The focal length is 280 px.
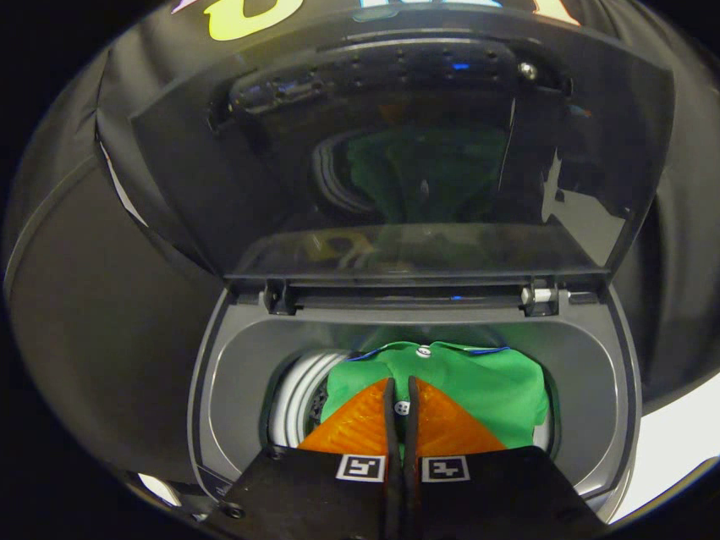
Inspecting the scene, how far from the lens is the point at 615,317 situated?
5.91 inches

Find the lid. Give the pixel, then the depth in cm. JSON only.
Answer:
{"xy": [402, 151], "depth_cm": 13.4}

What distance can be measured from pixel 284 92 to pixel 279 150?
0.041m

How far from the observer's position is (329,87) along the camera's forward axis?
0.357 ft

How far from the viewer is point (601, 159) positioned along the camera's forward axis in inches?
3.92

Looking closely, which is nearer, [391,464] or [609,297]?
[391,464]

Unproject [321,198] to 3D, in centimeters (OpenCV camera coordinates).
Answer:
(-2.5, -5.2, 17.1)

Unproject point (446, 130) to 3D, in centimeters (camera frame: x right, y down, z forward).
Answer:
(4.0, -8.1, 11.8)

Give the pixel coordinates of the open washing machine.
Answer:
(410, 337)

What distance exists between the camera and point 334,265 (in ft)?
0.736

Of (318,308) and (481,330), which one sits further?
(318,308)

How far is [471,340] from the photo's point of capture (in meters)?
0.215

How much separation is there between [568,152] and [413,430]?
0.173m

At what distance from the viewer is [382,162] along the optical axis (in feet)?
0.466

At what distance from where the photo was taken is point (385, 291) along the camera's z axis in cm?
23.8

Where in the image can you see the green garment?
(486, 383)

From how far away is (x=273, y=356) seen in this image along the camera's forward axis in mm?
271

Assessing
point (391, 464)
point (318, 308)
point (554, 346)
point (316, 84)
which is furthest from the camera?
point (318, 308)

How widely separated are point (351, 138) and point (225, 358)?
9.45 inches

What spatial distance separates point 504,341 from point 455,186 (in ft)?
0.512
